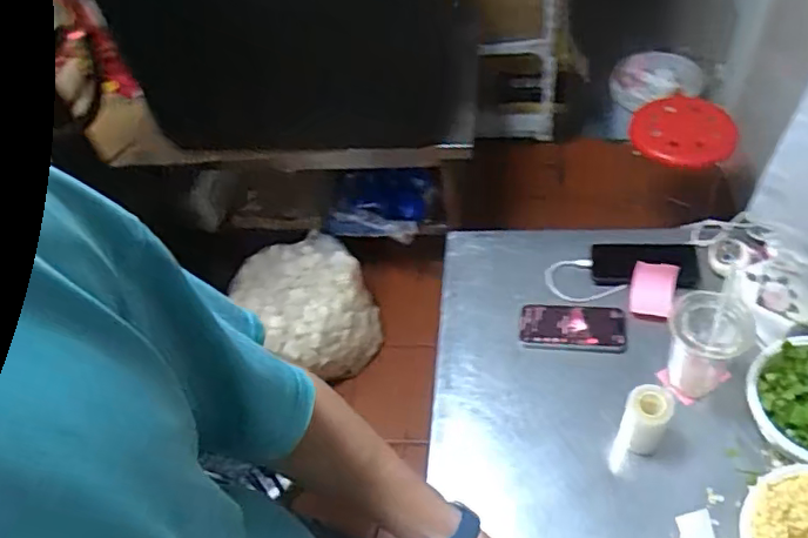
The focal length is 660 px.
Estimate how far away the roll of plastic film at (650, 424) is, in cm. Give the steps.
Edges: (649, 384), (649, 456)
Physical size parallel to the image plane ≈ 8.6 cm
Apparent size = 456 - 384 = 72 px
Distance = focal length * physical size / apparent size = 660 * 8.6 / 72 = 78.8 cm
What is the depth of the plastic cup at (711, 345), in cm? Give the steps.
Edges: (697, 290), (697, 401)
Physical size parallel to the image plane ≈ 13.6 cm
Apparent size = 401 - 290 = 111 px
Distance = focal length * physical size / apparent size = 660 * 13.6 / 111 = 80.9 cm
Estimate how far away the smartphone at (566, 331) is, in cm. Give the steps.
Edges: (519, 323), (626, 331)
Physical size parallel to the image plane ≈ 15.1 cm
Apparent size = sqrt((626 - 519)^2 + (331 - 323)^2) = 107 px
Distance = focal length * physical size / apparent size = 660 * 15.1 / 107 = 93.1 cm
